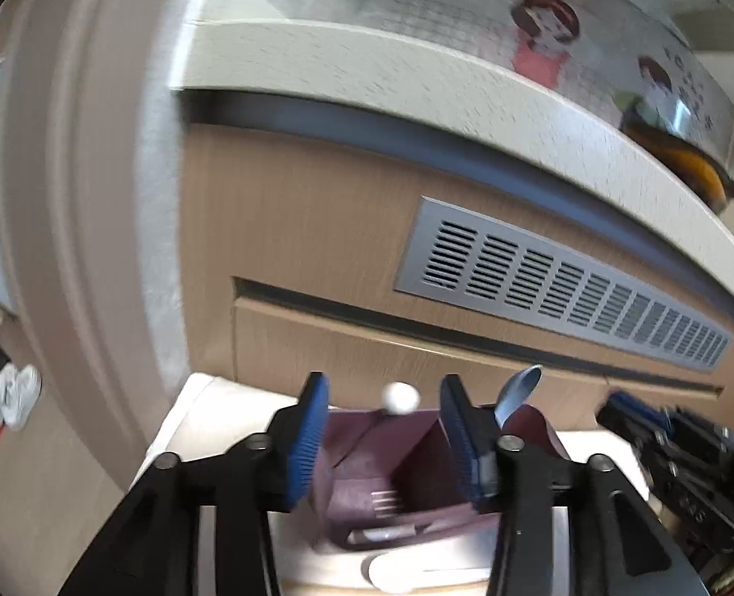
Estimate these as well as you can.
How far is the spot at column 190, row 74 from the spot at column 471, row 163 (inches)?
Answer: They're about 8.6 in apart.
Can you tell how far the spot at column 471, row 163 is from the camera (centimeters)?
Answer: The depth is 21.0 cm.
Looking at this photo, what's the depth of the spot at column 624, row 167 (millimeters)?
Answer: 168 mm, roughly.
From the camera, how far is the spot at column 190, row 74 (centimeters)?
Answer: 16.1 cm from the camera.
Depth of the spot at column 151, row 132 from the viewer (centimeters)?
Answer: 16.1 cm from the camera.
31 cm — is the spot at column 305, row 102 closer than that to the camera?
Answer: Yep
